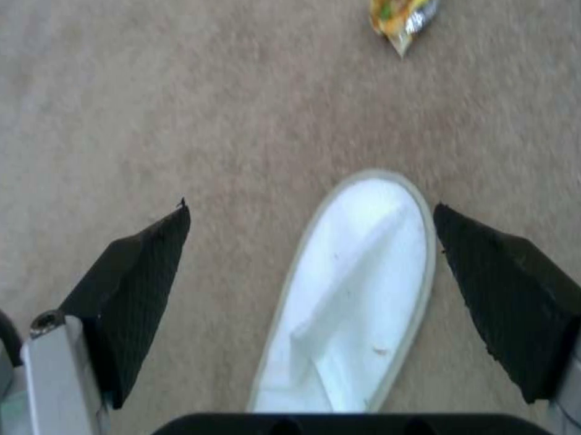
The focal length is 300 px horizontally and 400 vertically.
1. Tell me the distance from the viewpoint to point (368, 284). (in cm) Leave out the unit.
23.2
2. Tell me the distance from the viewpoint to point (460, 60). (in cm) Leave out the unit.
28.5
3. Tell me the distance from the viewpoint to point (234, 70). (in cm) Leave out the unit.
38.5
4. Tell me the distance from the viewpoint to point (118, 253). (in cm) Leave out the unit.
9.0
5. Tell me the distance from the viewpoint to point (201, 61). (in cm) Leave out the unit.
41.3
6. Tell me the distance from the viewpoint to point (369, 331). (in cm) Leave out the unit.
22.6
